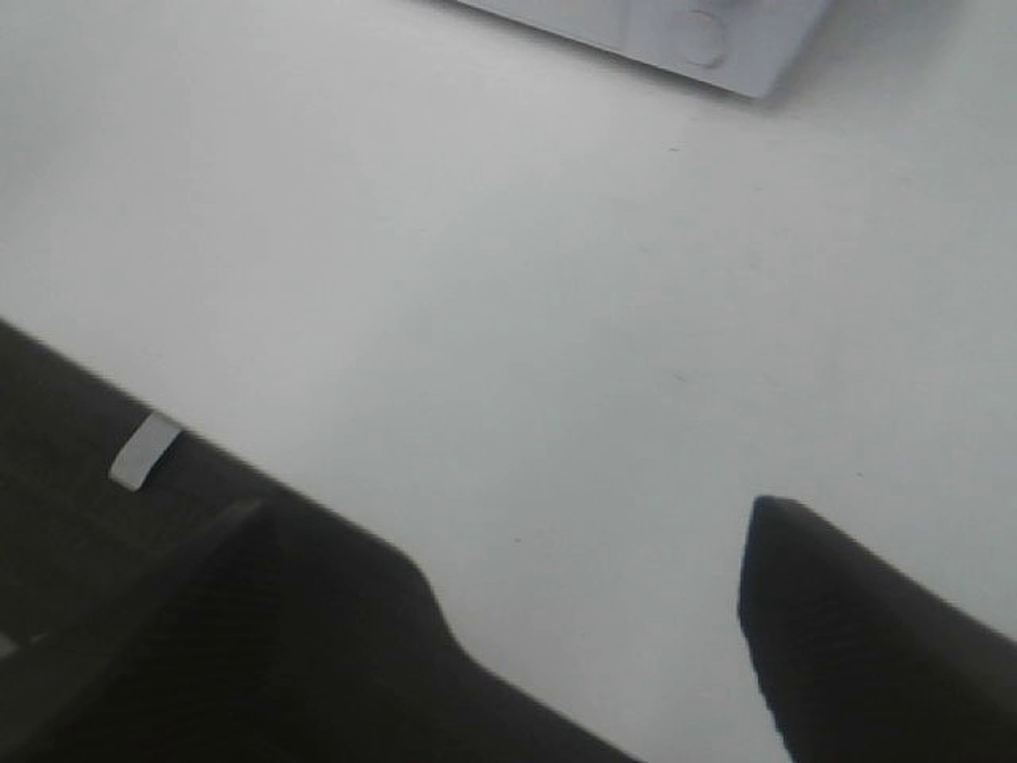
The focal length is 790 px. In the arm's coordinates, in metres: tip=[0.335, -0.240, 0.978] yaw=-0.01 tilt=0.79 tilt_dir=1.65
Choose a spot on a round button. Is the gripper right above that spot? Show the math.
Round button: at (701, 30)
Going straight down, the gripper lands at: (541, 656)
Gap right in the picture ≈ 0.098 m
Gap up in the picture ≈ 0.333 m
Picture right, in the arm's axes = (cos(yaw), sin(yaw)) = (cos(-0.01), sin(-0.01)) = (1.000, -0.010)
Picture up, in the arm's axes = (-sin(yaw), cos(yaw)) = (0.010, 1.000)
Move = gap right × picture right + gap up × picture up = 0.098 × (1.000, -0.010) + 0.333 × (0.010, 1.000) = (0.101, 0.332) m
Target = tip + move = (0.335, -0.240) + (0.101, 0.332) = (0.436, 0.092) m
Length of the move = √(0.101² + 0.332²) = 0.347 m
Lined up (within 0.02 m)? 0.347 ≥ 0.02, so no
